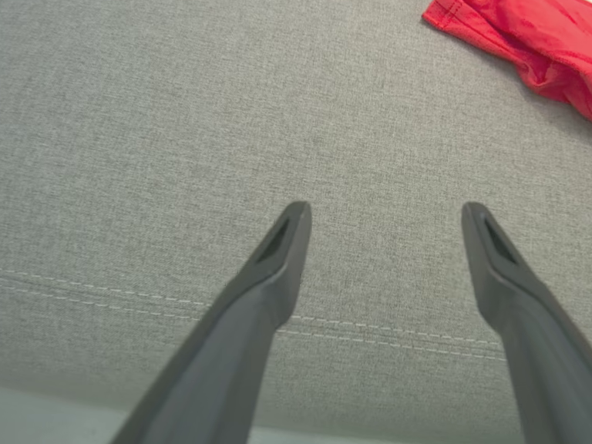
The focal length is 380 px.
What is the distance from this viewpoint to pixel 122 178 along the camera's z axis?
0.649ft

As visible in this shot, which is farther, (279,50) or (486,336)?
(279,50)

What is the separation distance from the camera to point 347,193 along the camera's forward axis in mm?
190

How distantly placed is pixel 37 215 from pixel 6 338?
2.44 inches

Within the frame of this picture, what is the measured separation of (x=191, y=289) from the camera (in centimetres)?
19.1

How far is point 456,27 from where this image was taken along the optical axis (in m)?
0.221

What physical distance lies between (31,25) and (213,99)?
0.120 metres

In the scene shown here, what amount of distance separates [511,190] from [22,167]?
0.809ft

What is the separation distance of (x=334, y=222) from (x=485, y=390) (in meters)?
0.116

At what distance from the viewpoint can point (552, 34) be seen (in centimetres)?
18.8

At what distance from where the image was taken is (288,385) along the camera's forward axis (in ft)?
0.669

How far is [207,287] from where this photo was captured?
0.624ft

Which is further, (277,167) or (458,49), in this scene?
(458,49)

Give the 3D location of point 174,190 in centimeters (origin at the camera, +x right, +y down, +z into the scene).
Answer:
(-5.7, -1.6, 19.5)

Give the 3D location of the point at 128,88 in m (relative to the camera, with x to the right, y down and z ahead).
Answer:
(-0.087, -0.071, 0.213)

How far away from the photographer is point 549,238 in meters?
0.180

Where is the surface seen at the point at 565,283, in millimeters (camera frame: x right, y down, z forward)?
(140, 33, 176)

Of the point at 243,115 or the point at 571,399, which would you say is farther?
the point at 243,115

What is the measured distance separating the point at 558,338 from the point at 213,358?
0.197 ft

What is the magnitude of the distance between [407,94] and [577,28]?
12.8 cm

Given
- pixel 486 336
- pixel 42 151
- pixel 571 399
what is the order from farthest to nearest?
pixel 42 151 > pixel 486 336 > pixel 571 399

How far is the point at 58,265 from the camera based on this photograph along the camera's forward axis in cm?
19.3

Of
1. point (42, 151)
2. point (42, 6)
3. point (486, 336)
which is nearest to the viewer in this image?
point (486, 336)
